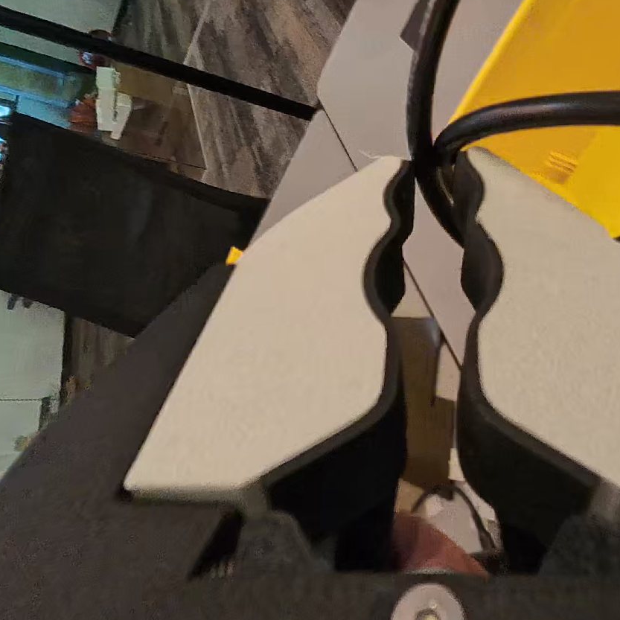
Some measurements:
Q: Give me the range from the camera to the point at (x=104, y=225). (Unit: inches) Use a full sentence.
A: From where the picture was taken, the point at (x=104, y=225) is about 47.3 inches away.
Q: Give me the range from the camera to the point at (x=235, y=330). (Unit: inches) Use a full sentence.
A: From where the picture was taken, the point at (x=235, y=330) is about 3.4 inches away.
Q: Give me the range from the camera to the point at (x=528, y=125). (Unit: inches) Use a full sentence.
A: From where the picture was taken, the point at (x=528, y=125) is about 4.1 inches away.
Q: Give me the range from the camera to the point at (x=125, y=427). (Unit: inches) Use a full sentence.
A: From where the picture was taken, the point at (x=125, y=427) is about 3.1 inches away.
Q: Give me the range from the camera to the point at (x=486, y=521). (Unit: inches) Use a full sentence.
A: From where the picture was taken, the point at (x=486, y=521) is about 17.6 inches away.
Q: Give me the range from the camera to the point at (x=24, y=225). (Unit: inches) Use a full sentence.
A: From where the picture was taken, the point at (x=24, y=225) is about 48.4 inches away.
